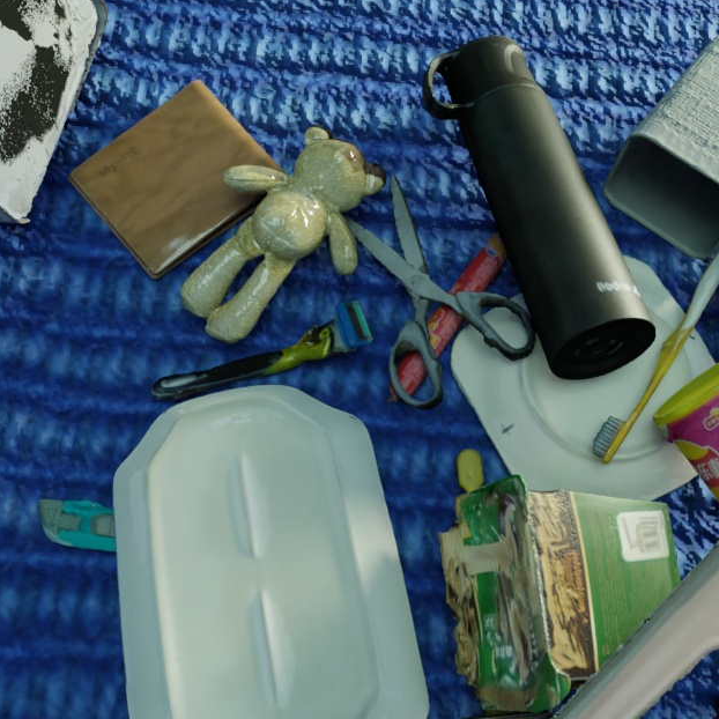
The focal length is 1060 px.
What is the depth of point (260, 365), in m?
0.667
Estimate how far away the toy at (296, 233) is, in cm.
69.2
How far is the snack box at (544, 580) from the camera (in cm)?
59.5
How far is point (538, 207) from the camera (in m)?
0.652
